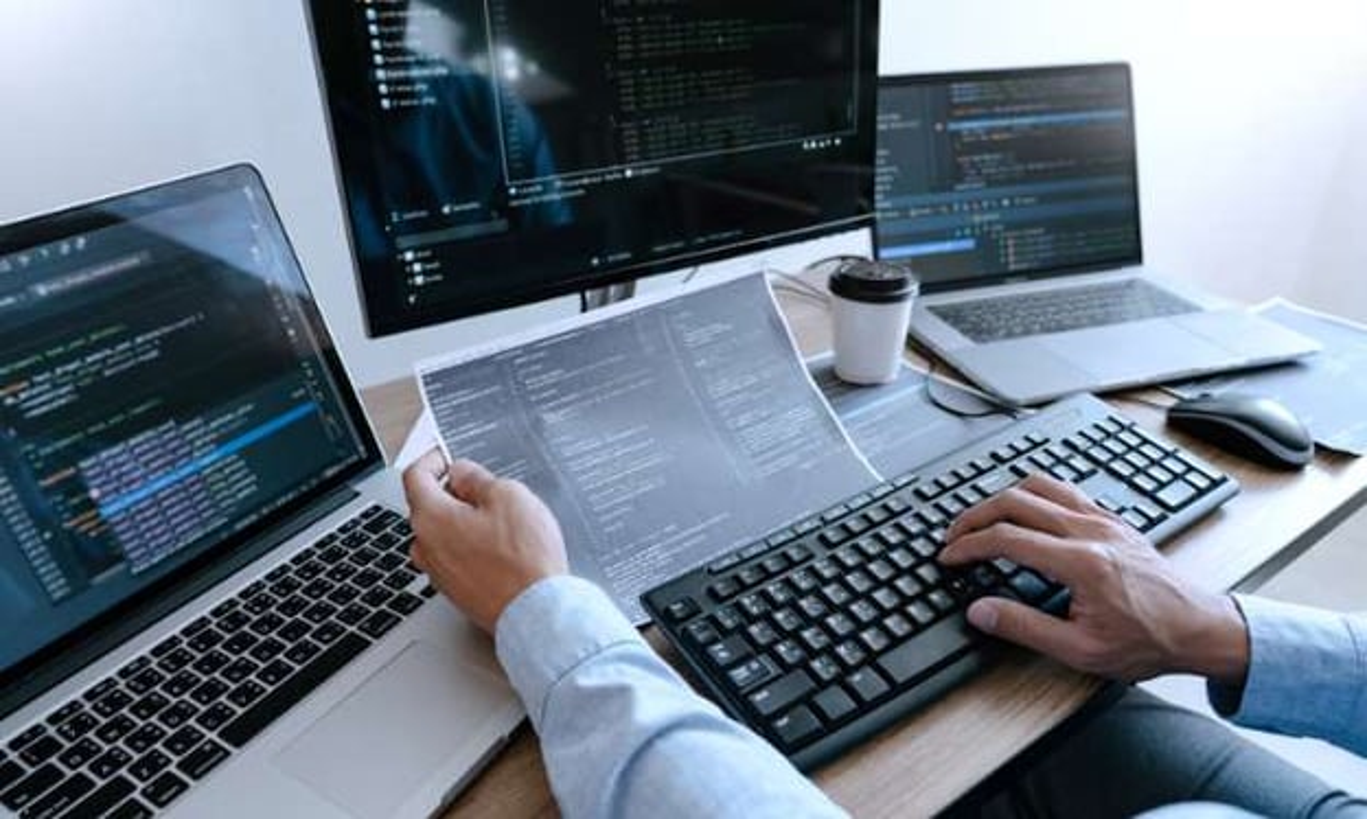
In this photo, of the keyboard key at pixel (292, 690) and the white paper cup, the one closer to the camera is the keyboard key.
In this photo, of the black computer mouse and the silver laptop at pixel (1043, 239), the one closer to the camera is the black computer mouse.
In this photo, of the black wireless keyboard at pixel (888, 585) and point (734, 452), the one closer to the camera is the black wireless keyboard at pixel (888, 585).
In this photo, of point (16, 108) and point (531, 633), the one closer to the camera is point (531, 633).
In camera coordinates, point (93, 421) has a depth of 28.4 inches.
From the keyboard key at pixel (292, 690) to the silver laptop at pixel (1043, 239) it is 32.9 inches.
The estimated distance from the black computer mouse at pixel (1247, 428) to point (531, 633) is 22.9 inches.
